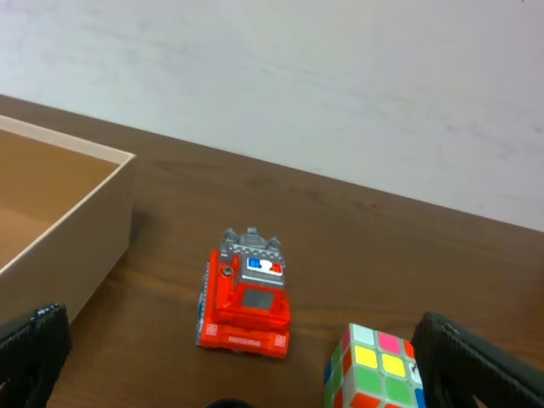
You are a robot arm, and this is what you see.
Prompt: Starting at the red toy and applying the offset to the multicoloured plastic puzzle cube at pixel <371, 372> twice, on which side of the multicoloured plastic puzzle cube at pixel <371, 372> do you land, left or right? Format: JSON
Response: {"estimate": "right"}

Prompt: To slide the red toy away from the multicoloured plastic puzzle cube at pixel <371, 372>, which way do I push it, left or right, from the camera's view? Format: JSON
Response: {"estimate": "left"}

